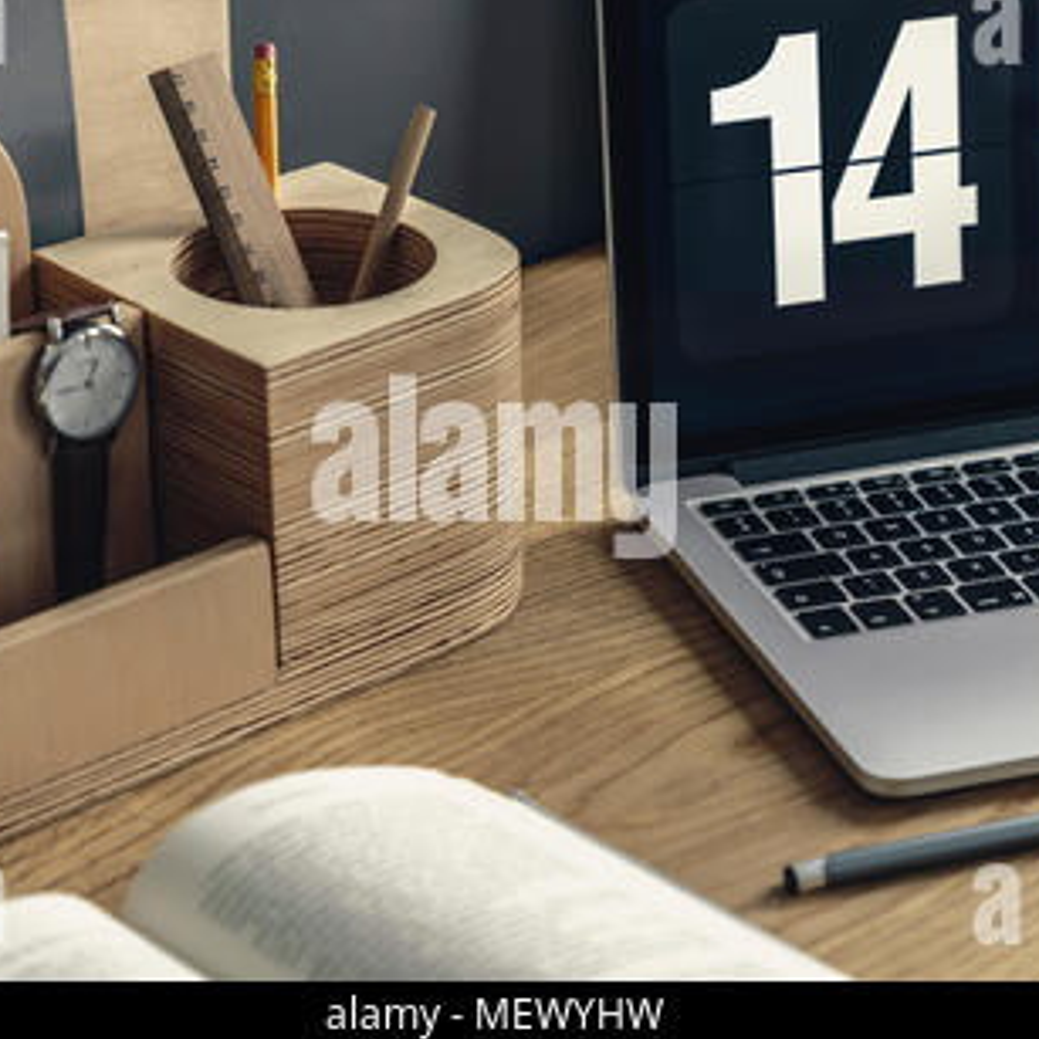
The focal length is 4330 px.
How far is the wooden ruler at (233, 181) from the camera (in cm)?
141.4
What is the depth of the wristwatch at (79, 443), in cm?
137.0
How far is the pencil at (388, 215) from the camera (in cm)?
143.6
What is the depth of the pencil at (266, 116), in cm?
146.4
